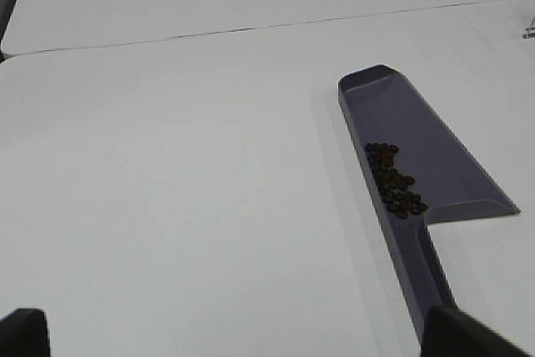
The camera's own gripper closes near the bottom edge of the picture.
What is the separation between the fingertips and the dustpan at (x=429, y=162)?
About 43.3 cm

